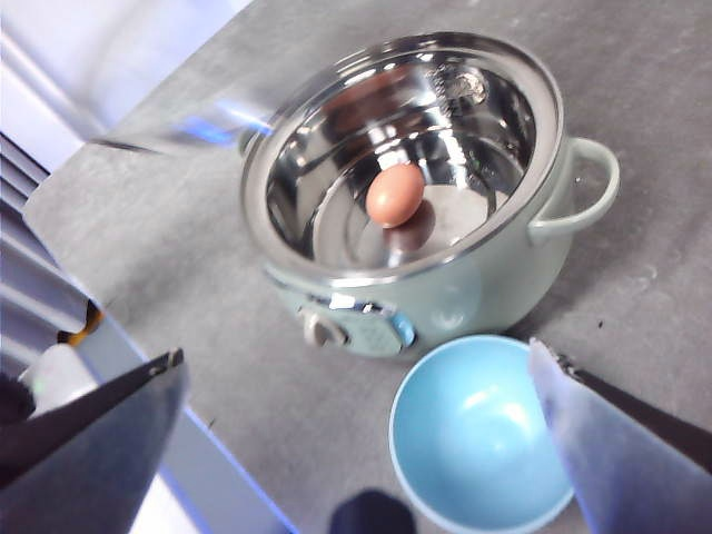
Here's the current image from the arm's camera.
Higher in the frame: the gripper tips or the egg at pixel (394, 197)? the egg at pixel (394, 197)
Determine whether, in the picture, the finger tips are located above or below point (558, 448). above
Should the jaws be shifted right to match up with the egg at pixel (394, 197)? yep
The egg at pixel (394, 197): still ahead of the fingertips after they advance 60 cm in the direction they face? nope
